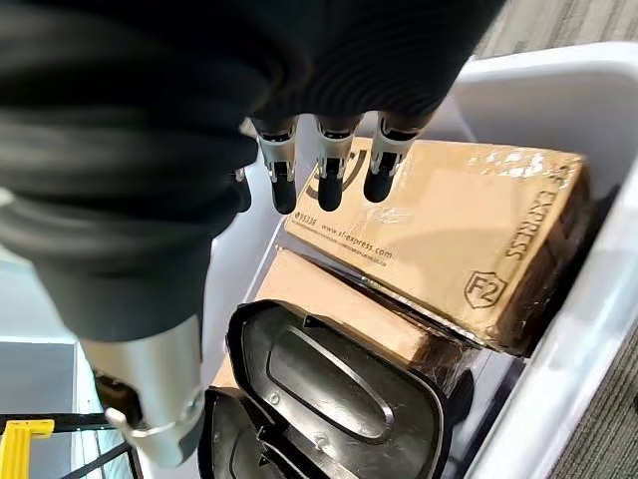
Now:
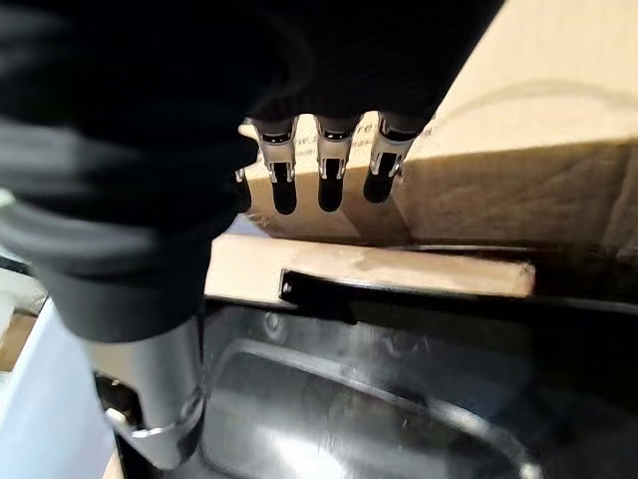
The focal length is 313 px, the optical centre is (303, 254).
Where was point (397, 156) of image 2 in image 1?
on the gripper
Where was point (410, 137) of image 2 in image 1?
on the gripper
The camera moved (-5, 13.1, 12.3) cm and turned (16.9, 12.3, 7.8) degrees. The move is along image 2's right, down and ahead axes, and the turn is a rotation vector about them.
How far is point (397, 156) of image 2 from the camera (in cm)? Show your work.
Match in image 1: it moves with the camera, so can't triangulate
Depth by eye ≈ 11.8 cm
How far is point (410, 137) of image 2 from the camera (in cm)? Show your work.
Match in image 1: it moves with the camera, so can't triangulate
Depth by eye ≈ 10.8 cm
